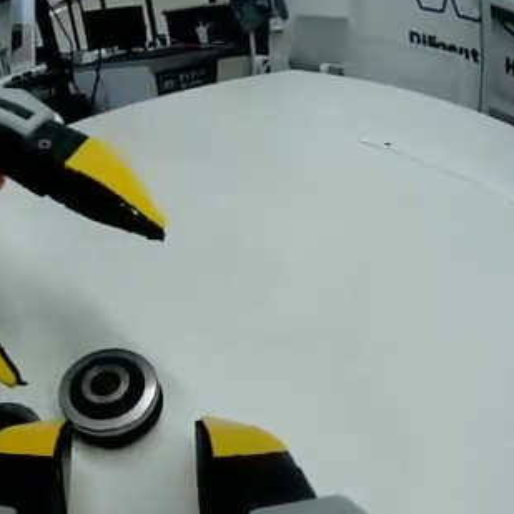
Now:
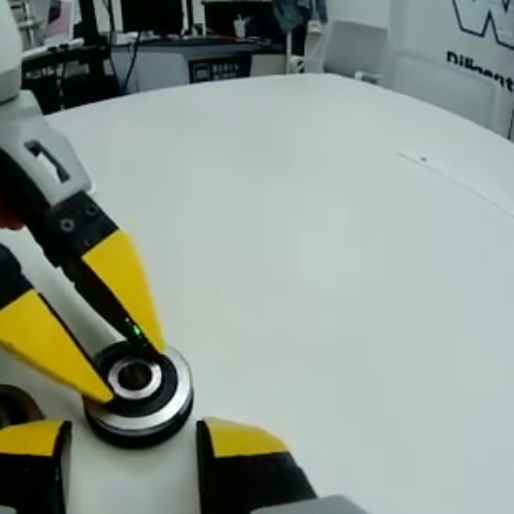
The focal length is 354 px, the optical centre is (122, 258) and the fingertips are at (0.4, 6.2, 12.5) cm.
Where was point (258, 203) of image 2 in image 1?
[225, 207]
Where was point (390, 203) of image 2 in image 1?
[357, 191]
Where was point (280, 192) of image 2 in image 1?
[246, 193]
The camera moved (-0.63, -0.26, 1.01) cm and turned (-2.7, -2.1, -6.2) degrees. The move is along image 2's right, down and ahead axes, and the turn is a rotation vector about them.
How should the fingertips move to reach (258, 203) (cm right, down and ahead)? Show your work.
In image 1: (225, 207)
Lens distortion: too large to triangulate
Estimated depth ≈ 24.9 cm
Right of the camera ≈ 10.2 cm
Down from the camera ≈ -4.1 cm
Offset = (right, down, depth) − fingertips = (10.2, -4.1, 24.9) − (0.4, 6.2, 12.5) = (9.8, -10.3, 12.4) cm
Between the fingers? no
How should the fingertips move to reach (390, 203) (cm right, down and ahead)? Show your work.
In image 1: (357, 191)
Lens distortion: too large to triangulate
Estimated depth ≈ 23.3 cm
Right of the camera ≈ 22.5 cm
Down from the camera ≈ -4.6 cm
Offset = (right, down, depth) − fingertips = (22.5, -4.6, 23.3) − (0.4, 6.2, 12.5) = (22.1, -10.8, 10.8) cm
Between the fingers? no
